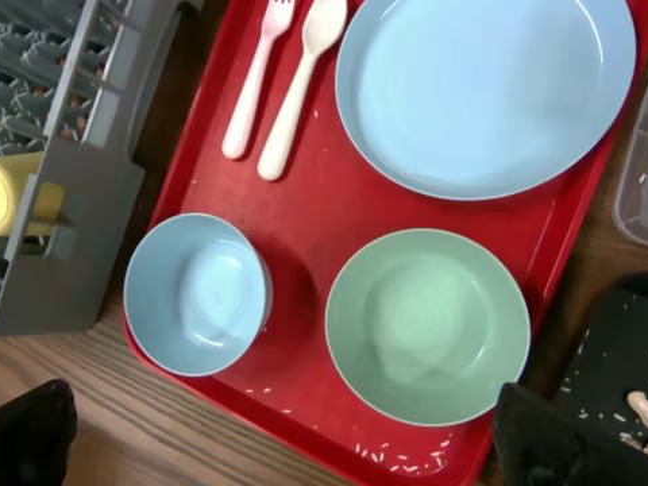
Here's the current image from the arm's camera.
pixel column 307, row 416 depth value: 13.1 inches
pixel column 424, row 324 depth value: 12.5 inches
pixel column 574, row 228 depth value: 11.4 inches
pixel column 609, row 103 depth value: 11.3 inches
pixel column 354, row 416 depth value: 12.8 inches
